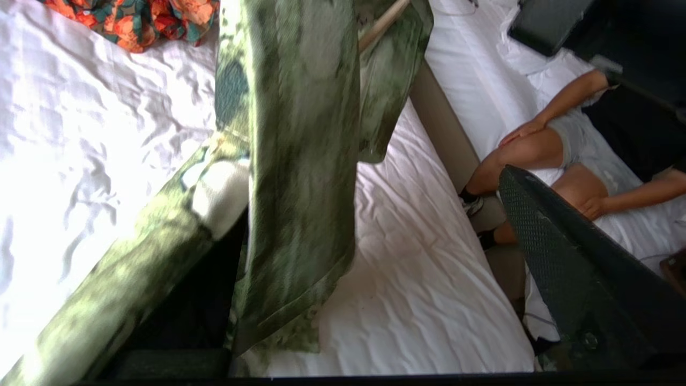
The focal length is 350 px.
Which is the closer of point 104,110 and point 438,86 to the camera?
point 104,110

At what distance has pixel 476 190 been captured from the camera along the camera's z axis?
1.45m

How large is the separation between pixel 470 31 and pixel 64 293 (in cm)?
170.2

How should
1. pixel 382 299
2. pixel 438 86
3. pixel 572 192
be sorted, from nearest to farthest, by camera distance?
pixel 382 299, pixel 572 192, pixel 438 86

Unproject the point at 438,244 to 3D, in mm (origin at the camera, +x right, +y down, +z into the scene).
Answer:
(232, 114, 839)

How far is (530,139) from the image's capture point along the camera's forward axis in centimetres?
125.7

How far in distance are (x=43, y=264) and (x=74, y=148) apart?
0.21 metres

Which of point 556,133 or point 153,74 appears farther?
point 556,133

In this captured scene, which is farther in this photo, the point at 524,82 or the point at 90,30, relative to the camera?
the point at 524,82

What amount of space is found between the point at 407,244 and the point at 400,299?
0.13 metres

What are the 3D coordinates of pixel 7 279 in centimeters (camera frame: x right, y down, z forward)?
(-46.9, 11.4, 47.8)

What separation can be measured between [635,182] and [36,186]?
1704mm

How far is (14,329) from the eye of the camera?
1.497 feet

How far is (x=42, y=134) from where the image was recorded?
1.936ft

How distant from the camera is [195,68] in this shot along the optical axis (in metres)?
0.81

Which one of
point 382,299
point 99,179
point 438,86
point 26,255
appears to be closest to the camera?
point 26,255

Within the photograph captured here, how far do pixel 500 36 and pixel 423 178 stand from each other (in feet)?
3.54

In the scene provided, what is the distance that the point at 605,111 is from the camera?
4.157 feet

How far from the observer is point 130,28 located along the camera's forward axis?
72.3cm

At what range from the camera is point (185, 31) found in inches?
31.46

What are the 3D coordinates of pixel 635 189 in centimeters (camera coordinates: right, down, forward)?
(100.6, -2.9, 117.4)

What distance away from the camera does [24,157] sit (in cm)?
56.2

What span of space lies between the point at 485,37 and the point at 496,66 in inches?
6.39
